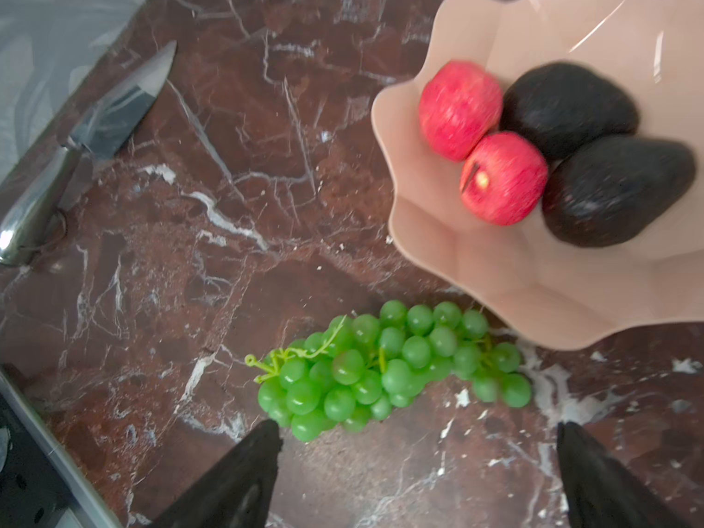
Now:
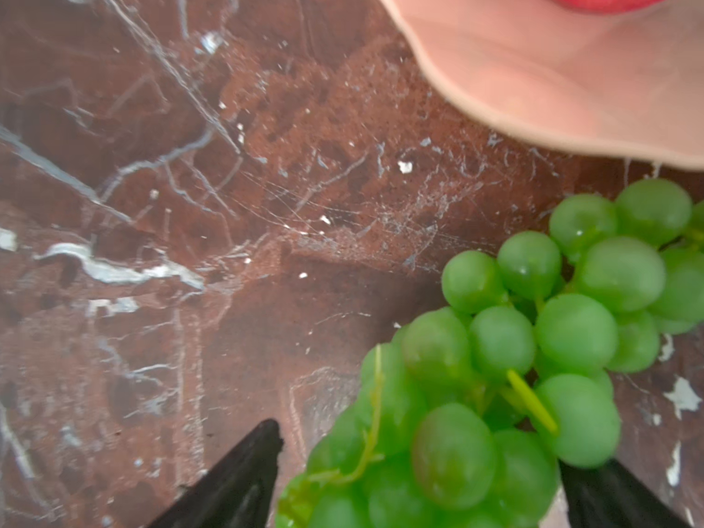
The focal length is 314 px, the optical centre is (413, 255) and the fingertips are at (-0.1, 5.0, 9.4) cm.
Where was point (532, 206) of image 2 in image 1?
[435, 284]
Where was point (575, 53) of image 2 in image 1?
[467, 229]
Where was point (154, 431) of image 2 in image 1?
[203, 313]
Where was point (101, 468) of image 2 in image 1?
[163, 320]
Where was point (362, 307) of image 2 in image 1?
[340, 296]
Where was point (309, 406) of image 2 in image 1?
[293, 333]
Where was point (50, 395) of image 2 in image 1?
[153, 269]
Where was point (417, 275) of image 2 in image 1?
[372, 292]
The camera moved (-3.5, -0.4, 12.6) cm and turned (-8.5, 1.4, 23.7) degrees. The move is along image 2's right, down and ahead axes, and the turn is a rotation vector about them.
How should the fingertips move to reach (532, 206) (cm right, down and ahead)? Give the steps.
Same point in image 1: (435, 284)
Lens distortion: small
With the camera's turn undone = (435, 284) rotated by (8.5, -1.4, -23.7) degrees = (428, 229)
Disparity in x = 428 − 532 = -104 px
Pixels from centre = 428 − 413 = 15 px
Depth = (focal length × move right − pixels from centre × move ahead) ÷ disparity = (314 × (-3.5) − 15 × 12.6) ÷ (-104) = (-1099 − 189) ÷ (-104) = -1288 ÷ (-104) = 12.4 cm
Right of the camera = (x − centre x) × depth ÷ focal length = (532 − 413) × 12.4 ÷ 314 = 4.7 cm
Down from the camera = (y − centre y) × depth ÷ focal length = (206 − 255) × 12.4 ÷ 314 = -1.9 cm
Offset = (right, down, depth) − fingertips = (4.7, -1.9, 12.4) − (-0.1, 5.0, 9.4) = (4.8, -6.9, 3.0) cm
Would the fingertips close on that exact spot? no
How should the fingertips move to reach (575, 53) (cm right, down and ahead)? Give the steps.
Same point in image 1: (467, 229)
Lens distortion: small
With the camera's turn undone = (467, 229) rotated by (8.5, -1.4, -23.7) degrees = (436, 164)
Disparity in x = 436 − 575 = -139 px
Pixels from centre = 436 − 413 = 23 px
Depth = (focal length × move right − pixels from centre × move ahead) ÷ disparity = (314 × (-3.5) − 23 × 12.6) ÷ (-139) = (-1099 − 289.8) ÷ (-139) = -1388.8 ÷ (-139) = 10.0 cm
Right of the camera ≈ 5.2 cm
Down from the camera ≈ -6.1 cm
Offset = (right, down, depth) − fingertips = (5.2, -6.1, 10.0) − (-0.1, 5.0, 9.4) = (5.3, -11.1, 0.6) cm
Would the fingertips close on that exact spot? no
